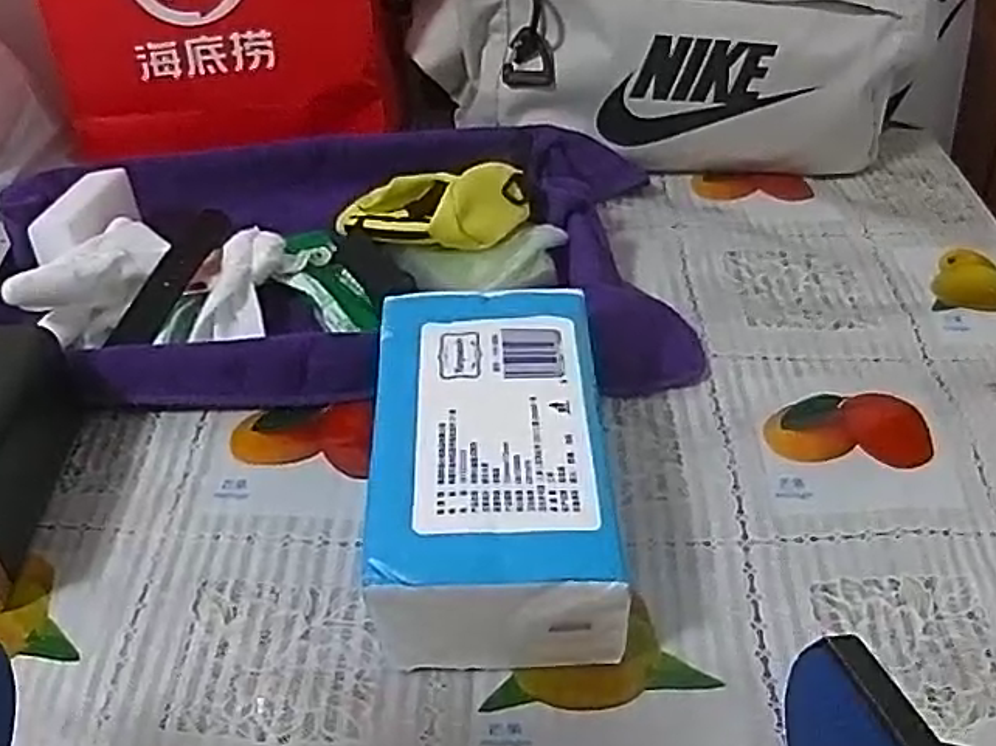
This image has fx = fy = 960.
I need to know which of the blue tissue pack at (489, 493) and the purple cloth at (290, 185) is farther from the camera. the purple cloth
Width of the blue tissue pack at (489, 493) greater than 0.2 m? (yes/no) no
